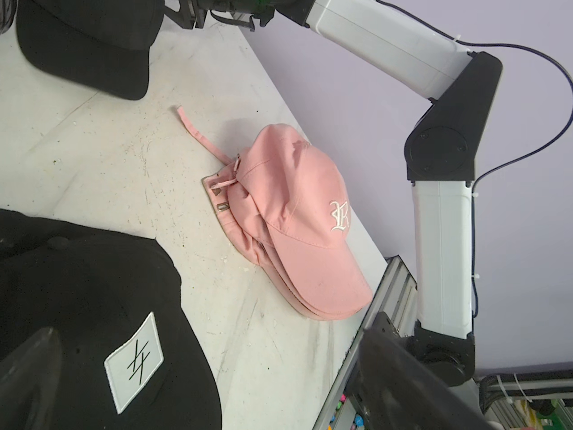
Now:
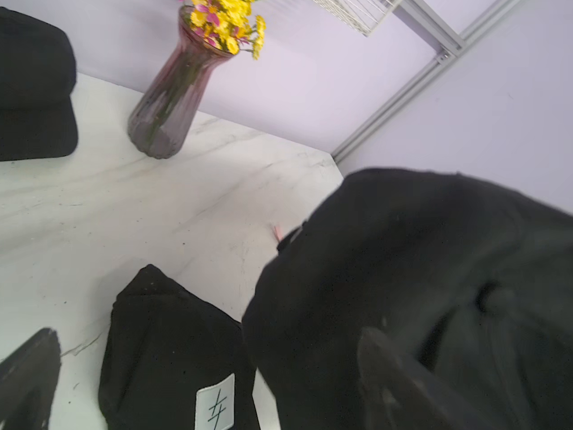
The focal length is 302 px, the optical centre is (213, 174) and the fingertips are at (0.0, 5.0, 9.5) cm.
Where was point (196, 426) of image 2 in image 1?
[114, 393]
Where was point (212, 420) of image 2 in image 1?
[134, 375]
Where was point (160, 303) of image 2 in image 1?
[16, 269]
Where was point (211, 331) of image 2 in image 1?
[107, 278]
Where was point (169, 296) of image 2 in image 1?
[33, 252]
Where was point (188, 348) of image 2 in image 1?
[76, 317]
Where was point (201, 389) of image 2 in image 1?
[111, 354]
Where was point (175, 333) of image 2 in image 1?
[50, 305]
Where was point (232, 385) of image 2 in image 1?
[153, 325]
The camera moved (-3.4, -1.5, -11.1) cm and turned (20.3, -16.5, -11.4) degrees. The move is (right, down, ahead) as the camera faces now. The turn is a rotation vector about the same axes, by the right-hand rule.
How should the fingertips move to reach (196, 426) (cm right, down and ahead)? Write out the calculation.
Same point in image 1: (114, 393)
Lens distortion: small
Without the rotation = (114, 393) rotated by (-20.3, 16.5, 11.4) degrees = (119, 560)
Parallax in y = 560 - 426 = 134 px
Pixels from centre = 560 - 174 = 386 px
Depth = (focal length * move down - pixels from centre * move ahead) / parallax = (302 * (-1.5) - 386 * (-11.1)) / 134 = (-453 - (-4284.6)) / 134 = 3831.6 / 134 = 28.6 cm
Right of the camera: about -1.6 cm
Down from the camera: about 22.4 cm
Offset = (right, down, depth) - fingertips = (-1.6, 22.4, 28.6) - (0.0, 5.0, 9.5) = (-1.6, 17.4, 19.1) cm
Between the fingers? no
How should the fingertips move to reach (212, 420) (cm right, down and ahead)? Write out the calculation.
Same point in image 1: (134, 375)
Lens distortion: small
Without the rotation = (134, 375) rotated by (-20.3, 16.5, 11.4) degrees = (149, 543)
Parallax in y = 543 - 420 = 123 px
Pixels from centre = 543 - 174 = 369 px
Depth = (focal length * move down - pixels from centre * move ahead) / parallax = (302 * (-1.5) - 369 * (-11.1)) / 123 = (-453 - (-4095.9)) / 123 = 3642.9 / 123 = 29.6 cm
Right of the camera: about -0.1 cm
Down from the camera: about 22.5 cm
Offset = (right, down, depth) - fingertips = (-0.1, 22.5, 29.6) - (0.0, 5.0, 9.5) = (-0.1, 17.5, 20.1) cm
Between the fingers? no
